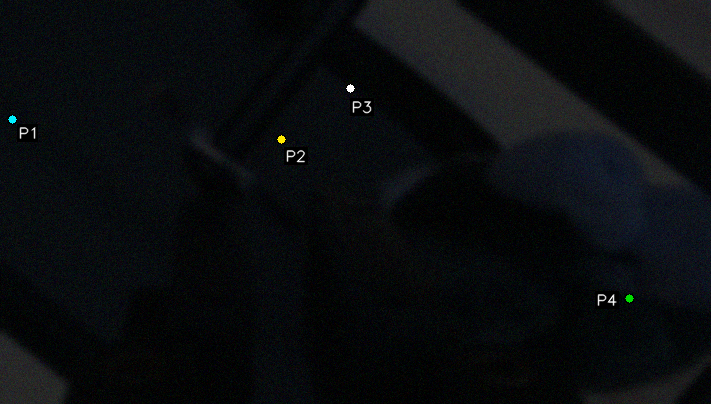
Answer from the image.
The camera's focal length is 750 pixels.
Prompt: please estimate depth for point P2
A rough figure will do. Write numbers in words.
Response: twenty-seven centimetres

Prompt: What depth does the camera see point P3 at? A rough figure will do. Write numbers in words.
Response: twenty-eight centimetres

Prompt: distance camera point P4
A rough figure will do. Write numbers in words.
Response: fourteen centimetres

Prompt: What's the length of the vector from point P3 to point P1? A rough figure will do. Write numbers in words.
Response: thirteen centimetres

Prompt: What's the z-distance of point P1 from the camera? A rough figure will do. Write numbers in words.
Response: twenty-six centimetres

